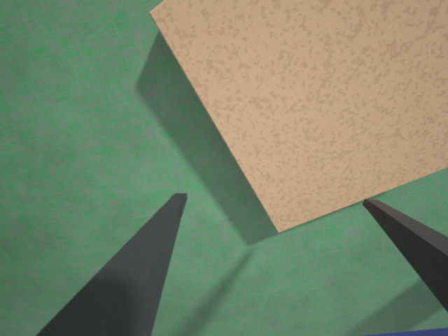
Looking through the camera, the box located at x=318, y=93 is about 115mm away.
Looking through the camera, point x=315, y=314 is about 266mm away.
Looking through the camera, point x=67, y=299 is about 255mm away.
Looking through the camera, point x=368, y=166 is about 137mm away.
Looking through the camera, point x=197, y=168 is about 165mm away.
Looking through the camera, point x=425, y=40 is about 103mm away.
